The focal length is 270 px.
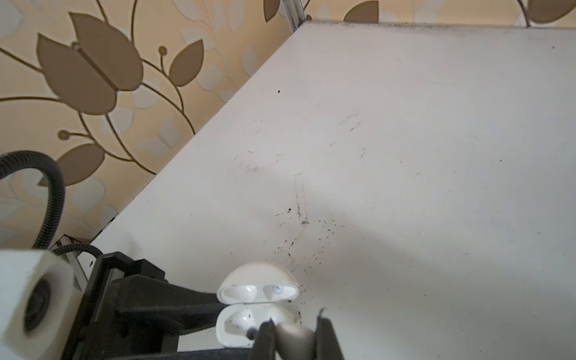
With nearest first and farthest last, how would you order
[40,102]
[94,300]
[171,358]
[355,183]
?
[171,358]
[94,300]
[355,183]
[40,102]

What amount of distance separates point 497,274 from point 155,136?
2.059 feet

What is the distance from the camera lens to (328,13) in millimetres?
692

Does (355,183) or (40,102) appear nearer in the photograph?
(355,183)

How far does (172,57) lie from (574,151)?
2.177 ft

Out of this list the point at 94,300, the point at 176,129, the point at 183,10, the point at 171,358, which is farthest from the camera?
the point at 176,129

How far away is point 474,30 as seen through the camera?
1.529ft

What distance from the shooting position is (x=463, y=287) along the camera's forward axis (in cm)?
26.2

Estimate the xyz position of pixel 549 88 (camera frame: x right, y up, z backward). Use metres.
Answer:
(0.348, 0.114, -0.352)

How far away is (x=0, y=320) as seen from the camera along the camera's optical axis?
9.1 cm

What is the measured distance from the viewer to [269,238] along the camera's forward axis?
37.4 cm

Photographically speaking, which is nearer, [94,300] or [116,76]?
[94,300]

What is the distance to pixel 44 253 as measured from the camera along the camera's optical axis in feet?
0.34

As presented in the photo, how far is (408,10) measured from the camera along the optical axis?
55.7cm

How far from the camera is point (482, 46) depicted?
0.44 meters

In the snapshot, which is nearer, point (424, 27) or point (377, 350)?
point (377, 350)

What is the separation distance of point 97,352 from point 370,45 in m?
0.59

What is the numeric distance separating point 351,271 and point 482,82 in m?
0.33

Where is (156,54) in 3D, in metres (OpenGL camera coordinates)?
(-0.263, 0.236, -0.550)

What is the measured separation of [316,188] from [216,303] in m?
0.25

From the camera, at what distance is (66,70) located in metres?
0.46

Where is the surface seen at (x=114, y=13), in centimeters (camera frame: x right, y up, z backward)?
(-30.3, 27.1, -48.1)

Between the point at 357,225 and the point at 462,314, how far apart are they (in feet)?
0.44
